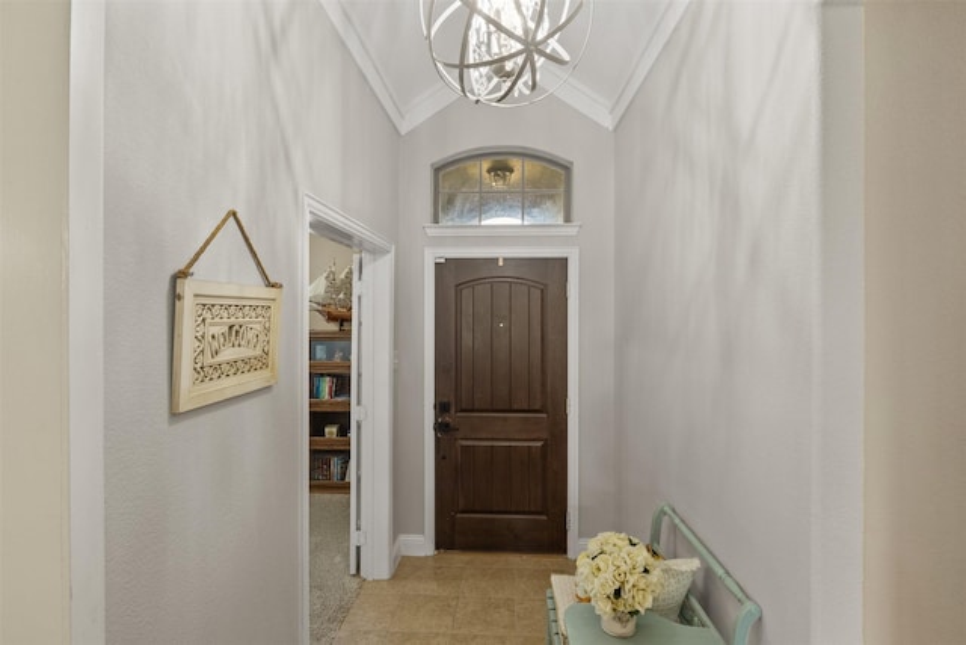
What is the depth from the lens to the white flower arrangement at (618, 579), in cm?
163.3
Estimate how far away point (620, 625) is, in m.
1.646
